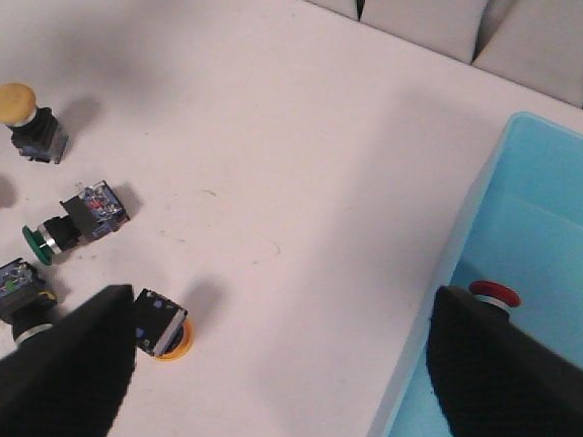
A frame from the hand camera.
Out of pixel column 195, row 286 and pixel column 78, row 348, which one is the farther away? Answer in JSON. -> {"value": "pixel column 195, row 286"}
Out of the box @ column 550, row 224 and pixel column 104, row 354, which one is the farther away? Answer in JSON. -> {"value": "box @ column 550, row 224"}
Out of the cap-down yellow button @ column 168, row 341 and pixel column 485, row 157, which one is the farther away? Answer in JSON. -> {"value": "pixel column 485, row 157"}
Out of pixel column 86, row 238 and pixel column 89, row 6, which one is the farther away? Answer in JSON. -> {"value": "pixel column 89, row 6"}
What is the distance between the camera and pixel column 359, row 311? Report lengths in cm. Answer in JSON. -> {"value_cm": 42}
